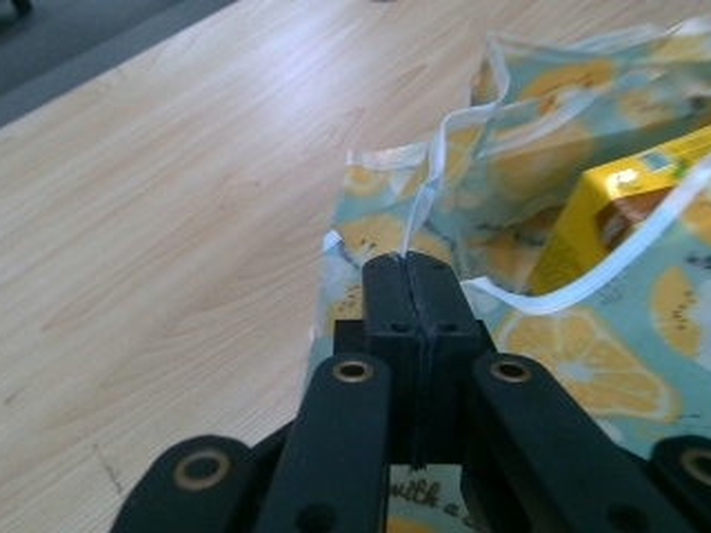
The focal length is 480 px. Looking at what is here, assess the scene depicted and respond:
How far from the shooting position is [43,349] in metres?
0.267

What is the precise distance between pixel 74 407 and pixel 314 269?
14.8 centimetres

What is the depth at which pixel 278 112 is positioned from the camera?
1.184ft

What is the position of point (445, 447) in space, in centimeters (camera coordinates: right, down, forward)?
(1.6, 3.2, 8.5)

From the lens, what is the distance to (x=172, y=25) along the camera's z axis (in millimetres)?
1379

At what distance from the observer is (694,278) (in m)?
0.163

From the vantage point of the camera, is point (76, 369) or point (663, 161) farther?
point (76, 369)

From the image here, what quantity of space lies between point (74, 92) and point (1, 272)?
0.168 metres

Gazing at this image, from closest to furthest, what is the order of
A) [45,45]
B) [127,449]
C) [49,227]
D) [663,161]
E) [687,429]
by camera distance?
[687,429] → [663,161] → [127,449] → [49,227] → [45,45]

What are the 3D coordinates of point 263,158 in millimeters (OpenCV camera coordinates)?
(-65, -76, 336)

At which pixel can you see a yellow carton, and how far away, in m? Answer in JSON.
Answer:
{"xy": [647, 183], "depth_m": 0.177}

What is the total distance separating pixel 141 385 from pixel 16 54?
1.525 metres

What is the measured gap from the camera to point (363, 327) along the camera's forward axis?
0.091 m

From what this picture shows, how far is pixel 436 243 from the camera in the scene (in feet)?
0.560

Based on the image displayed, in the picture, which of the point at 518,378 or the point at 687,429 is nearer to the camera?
the point at 518,378

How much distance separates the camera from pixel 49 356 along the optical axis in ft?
0.869

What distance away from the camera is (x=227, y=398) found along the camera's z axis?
251 millimetres

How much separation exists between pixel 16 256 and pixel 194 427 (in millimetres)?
169
